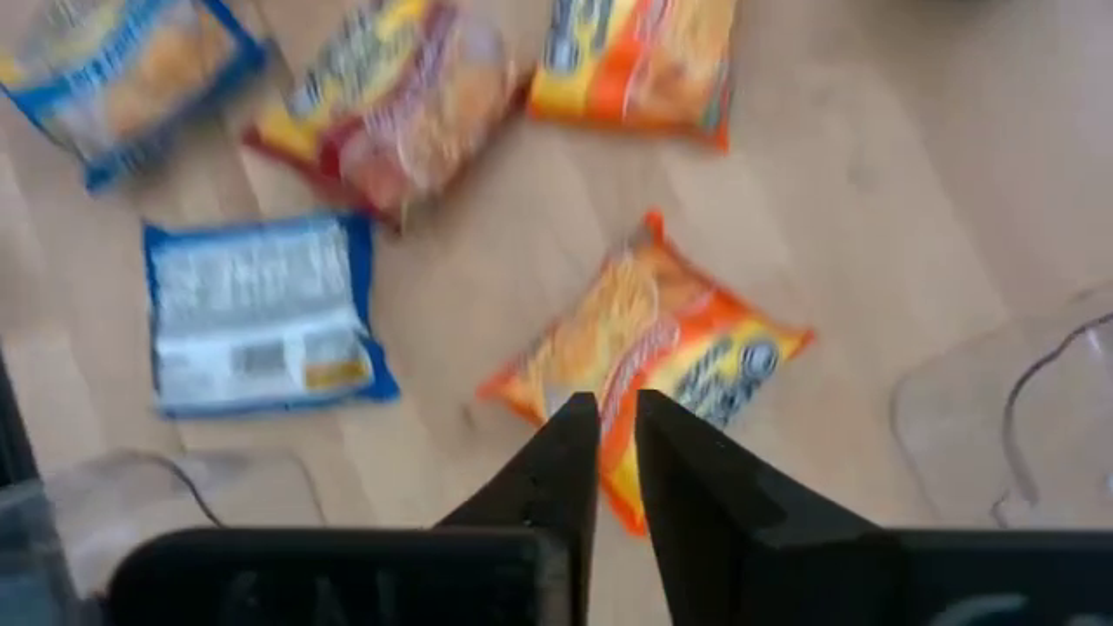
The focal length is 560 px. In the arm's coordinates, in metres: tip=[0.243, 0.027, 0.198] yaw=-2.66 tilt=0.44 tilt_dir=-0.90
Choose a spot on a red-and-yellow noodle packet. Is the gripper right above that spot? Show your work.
Red-and-yellow noodle packet: pixel (635, 63)
Where the gripper would land: (612, 379)
Offset right in the image ≈ 0.014 m
Offset up in the image ≈ 0.171 m
Image right, in the arm's axes = (cos(yaw), sin(yaw)) = (cos(-2.66), sin(-2.66)) = (-0.886, -0.463)
Image up, in the arm's axes = (-sin(yaw), cos(yaw)) = (0.463, -0.886)
Move = offset right × image right + offset up × image up = 0.014 × (-0.886, -0.463) + 0.171 × (0.463, -0.886) = (0.067, -0.158) m
New position = tip + move = (0.243, 0.027) + (0.067, -0.158) = (0.310, -0.131) m
Length of the move = √(0.067² + (-0.158)²) = 0.172 m
Lined up (within 0.02 m)? 0.172 ≥ 0.02, so no
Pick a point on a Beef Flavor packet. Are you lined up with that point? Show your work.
Beef Flavor packet: pixel (265, 346)
Where the gripper would land: (612, 379)
Offset right in the image ≈ -0.188 m
Offset up in the image ≈ 0.017 m
Image right, in the arm's axes = (cos(yaw), sin(yaw)) = (cos(-2.66), sin(-2.66)) = (-0.886, -0.463)
Image up, in the arm's axes = (-sin(yaw), cos(yaw)) = (0.463, -0.886)
Move = offset right × image right + offset up × image up = -0.188 × (-0.886, -0.463) + 0.017 × (0.463, -0.886) = (0.174, 0.072) m
New position = tip + move = (0.243, 0.027) + (0.174, 0.072) = (0.417, 0.099) m
Length of the move = √(0.174² + 0.072²) = 0.188 m
Lined up (within 0.02 m)? 0.188 ≥ 0.02, so no
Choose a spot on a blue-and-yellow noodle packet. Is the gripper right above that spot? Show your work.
Blue-and-yellow noodle packet: pixel (117, 66)
Where the gripper would land: (612, 379)
Offset right in the image ≈ -0.282 m
Offset up in the image ≈ 0.178 m
Image right, in the arm's axes = (cos(yaw), sin(yaw)) = (cos(-2.66), sin(-2.66)) = (-0.886, -0.463)
Image up, in the arm's axes = (-sin(yaw), cos(yaw)) = (0.463, -0.886)
Move = offset right × image right + offset up × image up = -0.282 × (-0.886, -0.463) + 0.178 × (0.463, -0.886) = (0.332, -0.027) m
New position = tip + move = (0.243, 0.027) + (0.332, -0.027) = (0.575, 0.000) m
Length of the move = √(0.332² + (-0.027)²) = 0.333 m
Lined up (within 0.02 m)? 0.333 ≥ 0.02, so no
